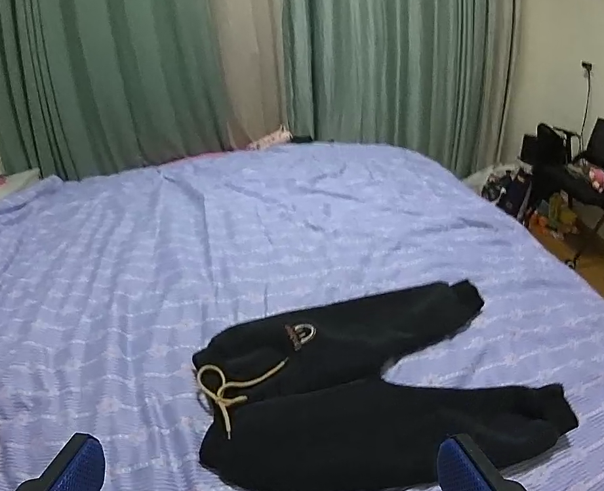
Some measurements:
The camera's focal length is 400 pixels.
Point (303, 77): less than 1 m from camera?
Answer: nope
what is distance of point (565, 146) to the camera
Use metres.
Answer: About 2.09 m.
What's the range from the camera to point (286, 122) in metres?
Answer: Roughly 2.28 m.
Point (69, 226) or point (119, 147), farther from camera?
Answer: I'd go with point (119, 147).
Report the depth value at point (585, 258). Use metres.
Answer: Somewhere near 2.01 m.
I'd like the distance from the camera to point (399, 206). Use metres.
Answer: That's 1.08 m.
